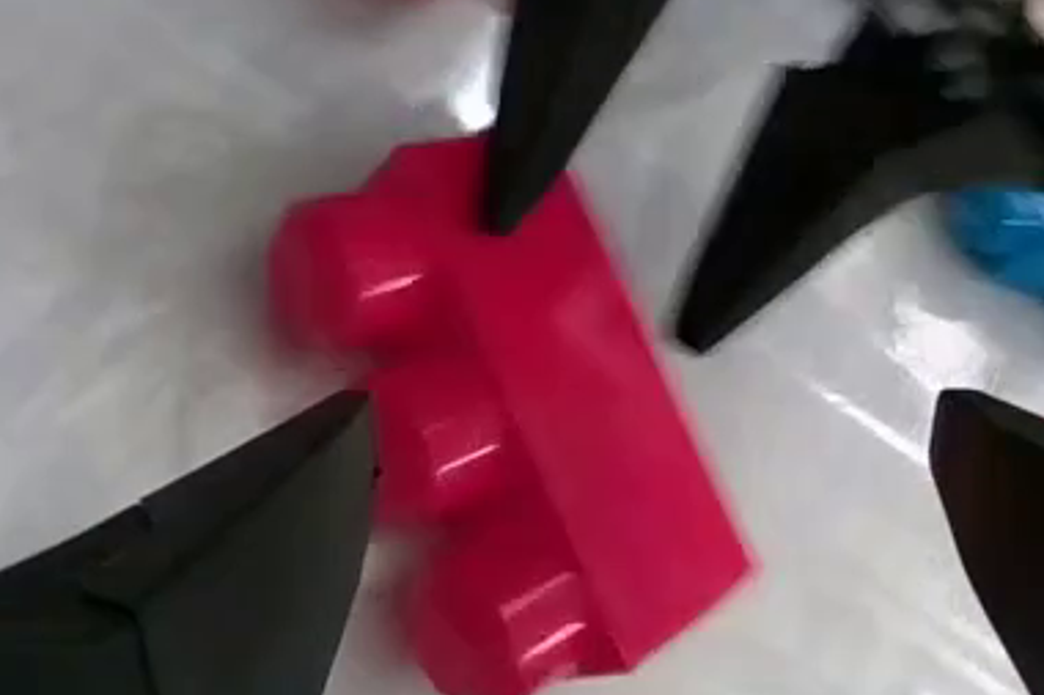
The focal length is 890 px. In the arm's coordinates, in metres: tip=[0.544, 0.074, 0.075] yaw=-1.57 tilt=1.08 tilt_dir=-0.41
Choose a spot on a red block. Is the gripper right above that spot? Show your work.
Red block: pixel (539, 457)
Going straight down, the gripper lands at: (447, 546)
Gap right in the image ≈ 0.009 m
Gap up in the image ≈ 0.013 m
Image right, in the arm's axes = (cos(yaw), sin(yaw)) = (cos(-1.57), sin(-1.57)) = (0.001, -1.000)
Image up, in the arm's axes = (-sin(yaw), cos(yaw)) = (1.000, 0.001)
Move = gap right × image right + gap up × image up = 0.009 × (0.001, -1.000) + 0.013 × (1.000, 0.001) = (0.013, -0.009) m
New position = tip + move = (0.544, 0.074) + (0.013, -0.009) = (0.557, 0.065) m
Length of the move = √(0.013² + (-0.009)²) = 0.016 m
Lined up (within 0.02 m)? 0.016 < 0.02, so yes
